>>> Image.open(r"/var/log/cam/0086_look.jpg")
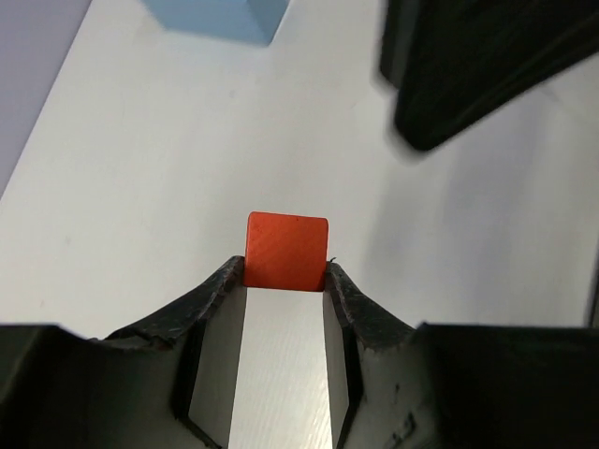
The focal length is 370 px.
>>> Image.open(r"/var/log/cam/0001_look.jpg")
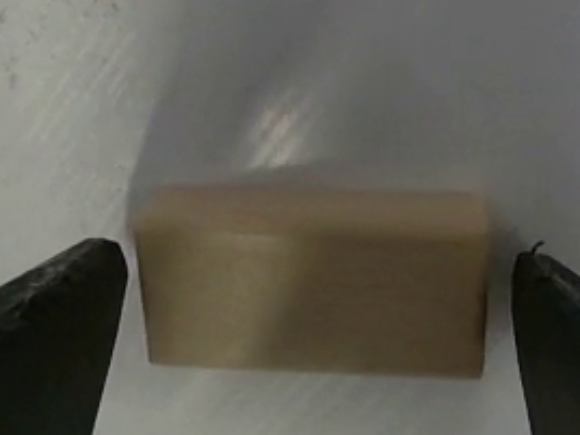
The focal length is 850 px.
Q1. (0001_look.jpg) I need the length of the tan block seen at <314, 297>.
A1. 2.3 inches

